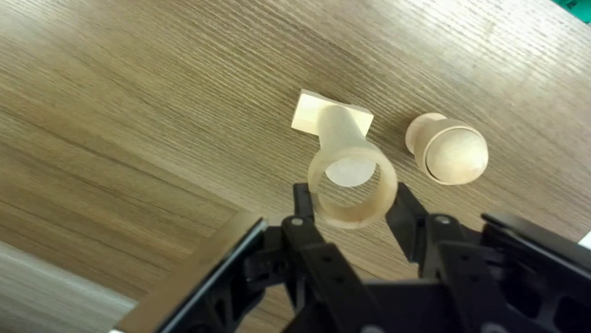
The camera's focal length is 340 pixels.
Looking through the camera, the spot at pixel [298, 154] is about 32 centimeters away.
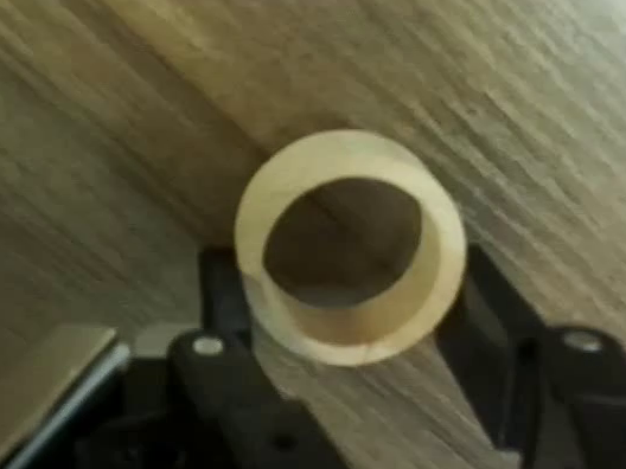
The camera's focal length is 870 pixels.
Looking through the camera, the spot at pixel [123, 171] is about 17 centimeters away.
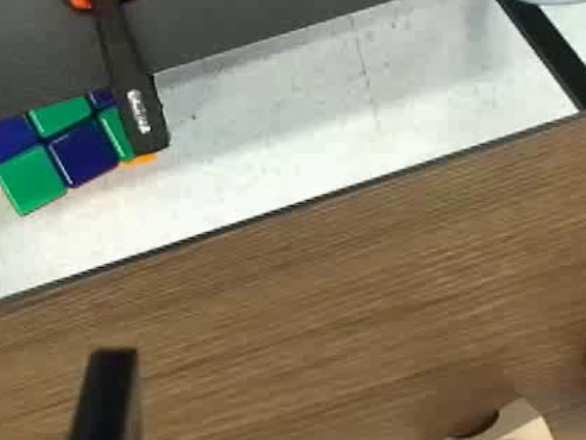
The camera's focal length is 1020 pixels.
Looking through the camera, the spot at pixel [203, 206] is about 133 centimeters away.
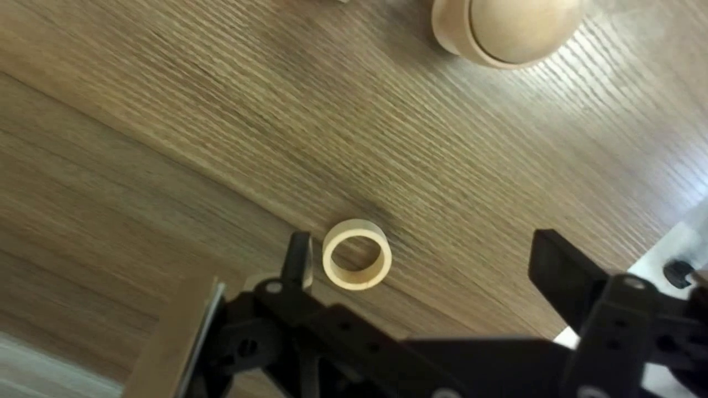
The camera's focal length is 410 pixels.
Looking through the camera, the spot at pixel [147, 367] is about 8 centimeters away.
